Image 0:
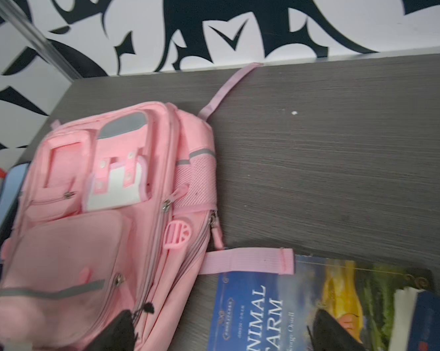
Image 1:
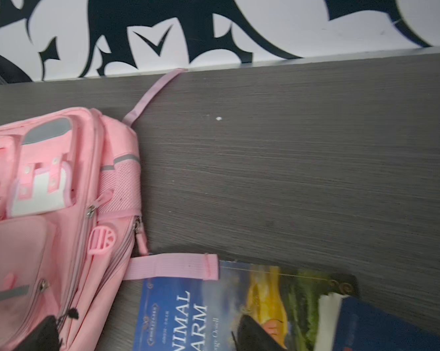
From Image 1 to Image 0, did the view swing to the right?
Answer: No.
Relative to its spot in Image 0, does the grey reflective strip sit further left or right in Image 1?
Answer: Left.
